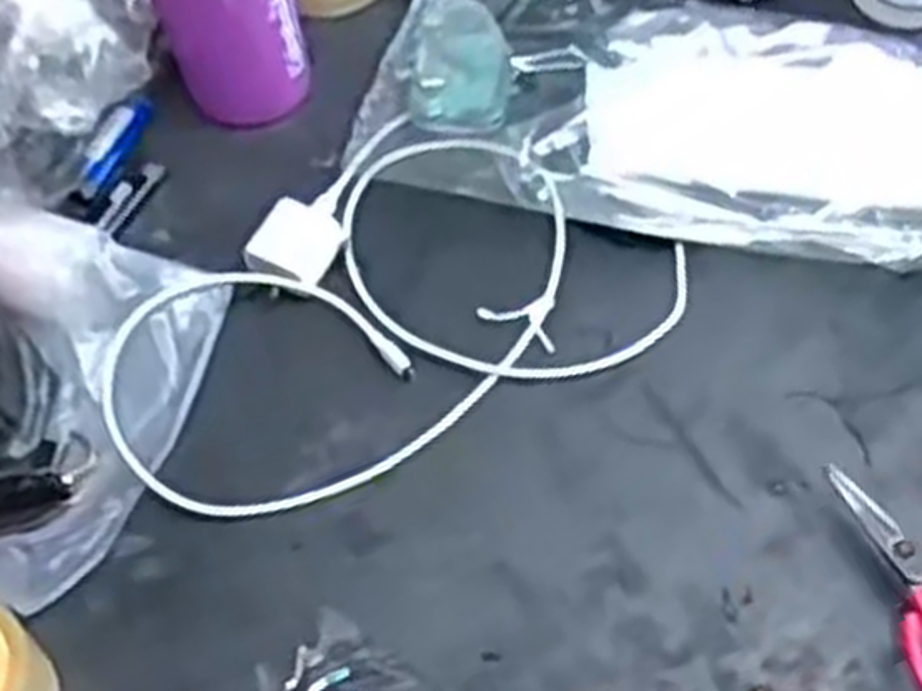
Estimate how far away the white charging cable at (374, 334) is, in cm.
76.6
